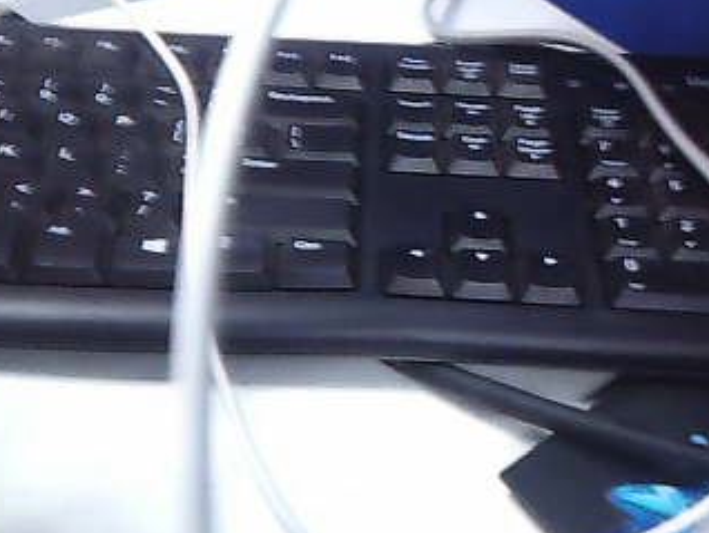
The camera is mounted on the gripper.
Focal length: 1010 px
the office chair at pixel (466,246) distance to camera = not in the image
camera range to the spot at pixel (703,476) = 259 mm
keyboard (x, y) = (253,172)
